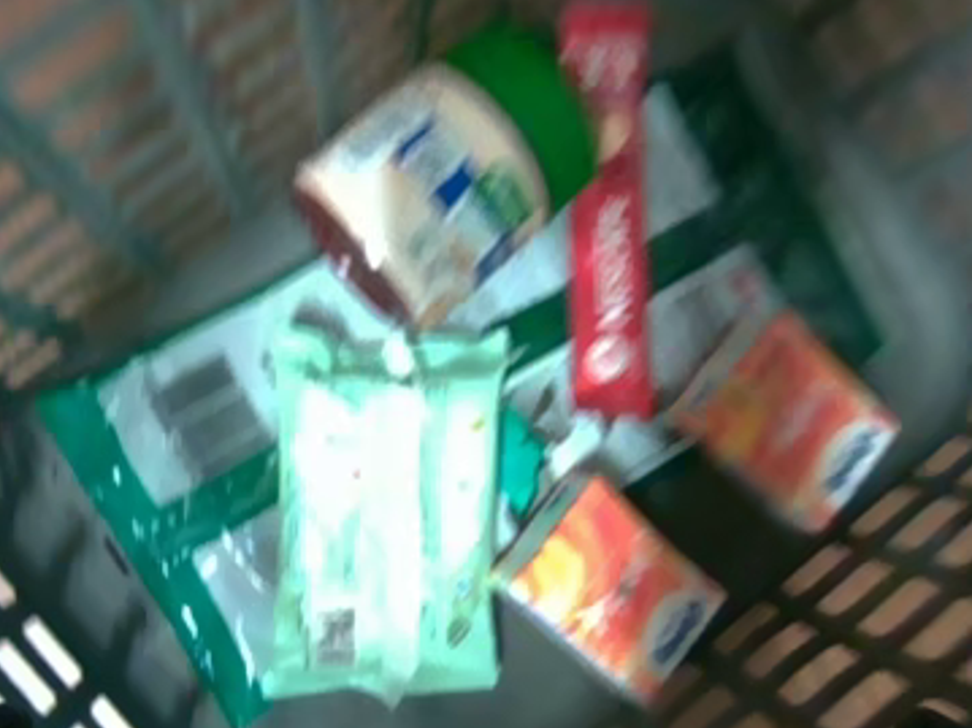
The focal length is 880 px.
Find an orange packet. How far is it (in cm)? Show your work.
Pixel: (599, 580)
Edges: (534, 519), (687, 648)
Apparent size = √((687 - 534)² + (648 - 519)²) = 200 px
Actual size ≈ 7.5 cm
Distance from the camera = focal length · actual size / apparent size = 880 · 7.5 / 200 = 33.0 cm
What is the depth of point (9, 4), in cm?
14.2
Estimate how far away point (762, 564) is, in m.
0.353
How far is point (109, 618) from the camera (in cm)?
32.1
